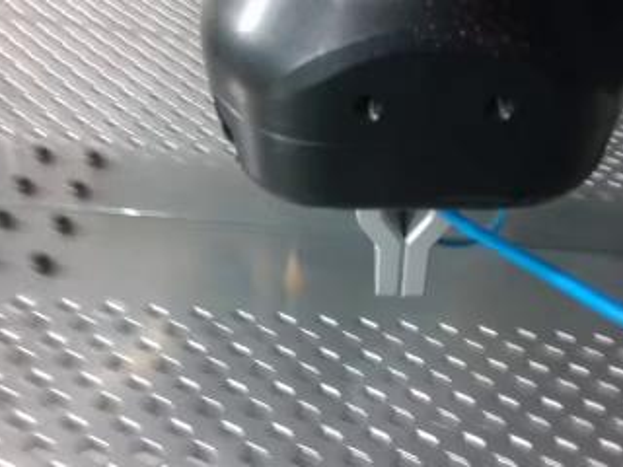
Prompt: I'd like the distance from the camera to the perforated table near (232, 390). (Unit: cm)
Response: The camera is separated from the perforated table near (232, 390) by 25.5 centimeters.

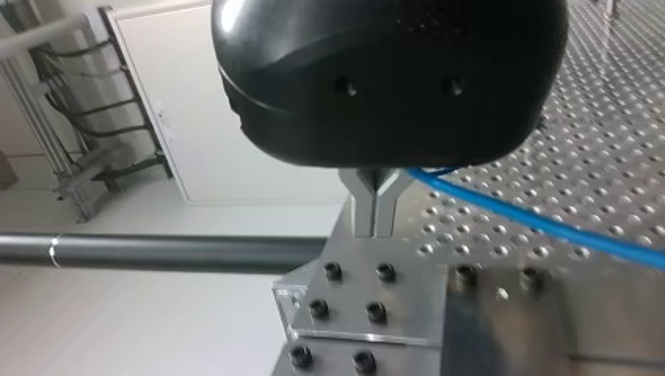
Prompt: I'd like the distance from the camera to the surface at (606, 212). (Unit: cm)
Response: The camera is separated from the surface at (606, 212) by 28.0 centimeters.

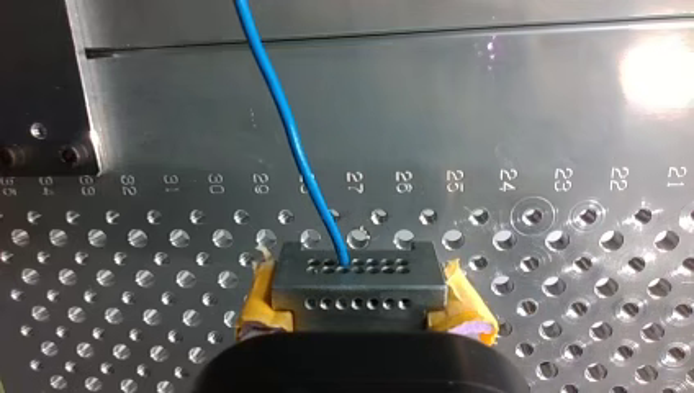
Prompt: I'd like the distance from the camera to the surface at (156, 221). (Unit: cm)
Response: The camera is separated from the surface at (156, 221) by 22.1 centimeters.

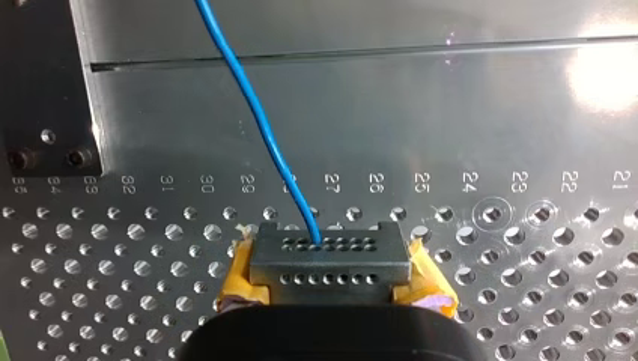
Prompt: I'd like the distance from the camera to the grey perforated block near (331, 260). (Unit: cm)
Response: The camera is separated from the grey perforated block near (331, 260) by 11.5 centimeters.

